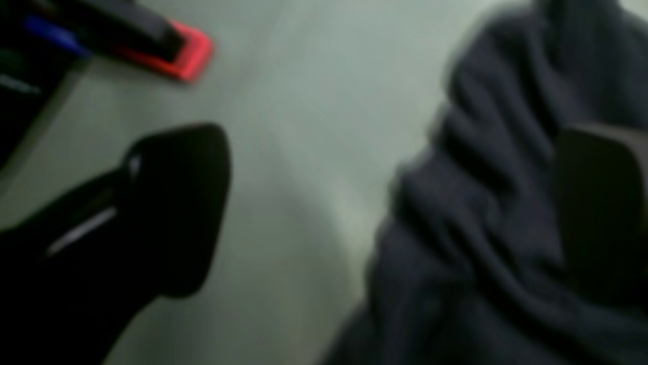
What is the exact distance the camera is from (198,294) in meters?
0.219

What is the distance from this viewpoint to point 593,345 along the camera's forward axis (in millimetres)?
171

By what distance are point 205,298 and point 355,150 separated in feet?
0.347

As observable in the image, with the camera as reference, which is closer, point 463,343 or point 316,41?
point 463,343

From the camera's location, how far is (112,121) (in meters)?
0.267

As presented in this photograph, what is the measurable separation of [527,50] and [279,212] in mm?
169

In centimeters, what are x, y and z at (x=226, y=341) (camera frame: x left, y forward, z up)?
(4.5, 20.8, -7.5)

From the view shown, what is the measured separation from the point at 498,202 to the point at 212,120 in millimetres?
166

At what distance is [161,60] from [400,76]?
0.467 ft

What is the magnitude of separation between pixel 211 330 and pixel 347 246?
0.075 meters

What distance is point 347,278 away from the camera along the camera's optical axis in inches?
8.10

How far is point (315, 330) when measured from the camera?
0.201m

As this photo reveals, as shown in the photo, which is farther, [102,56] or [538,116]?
[102,56]

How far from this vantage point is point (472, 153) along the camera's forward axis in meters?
0.215

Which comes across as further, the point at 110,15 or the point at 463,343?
the point at 110,15

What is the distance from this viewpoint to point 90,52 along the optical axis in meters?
0.289

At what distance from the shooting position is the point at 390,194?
0.707 feet

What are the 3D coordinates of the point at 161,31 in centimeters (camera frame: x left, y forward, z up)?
(8.9, 25.0, 8.4)

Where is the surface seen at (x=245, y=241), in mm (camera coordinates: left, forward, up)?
(39, 223, -30)

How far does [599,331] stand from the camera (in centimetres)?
17.2

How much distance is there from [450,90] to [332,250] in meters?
0.111
